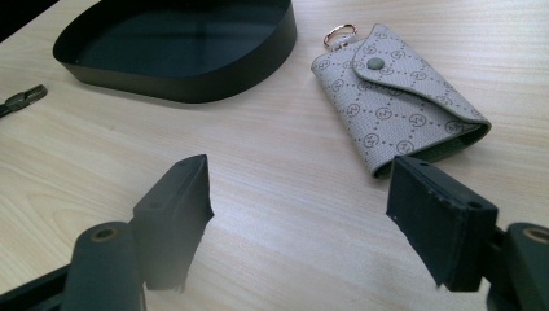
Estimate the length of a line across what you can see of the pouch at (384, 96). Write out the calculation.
True size ≈ 6.1 cm
Edge pixels: (342, 120), (434, 69)
Size in the image = sqrt((434 - 342)^2 + (120 - 69)^2) = 105 px
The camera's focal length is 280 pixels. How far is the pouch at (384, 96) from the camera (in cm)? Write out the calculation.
Distance from the camera = focal length * true size / size in the image = 280 * 6.1 / 105 = 16.3 cm
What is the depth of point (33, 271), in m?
0.184
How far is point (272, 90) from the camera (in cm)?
22.7
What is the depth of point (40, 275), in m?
0.181
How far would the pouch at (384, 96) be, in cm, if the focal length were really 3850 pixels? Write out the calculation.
Distance from the camera = focal length * true size / size in the image = 3850 * 6.1 / 105 = 223.7 cm
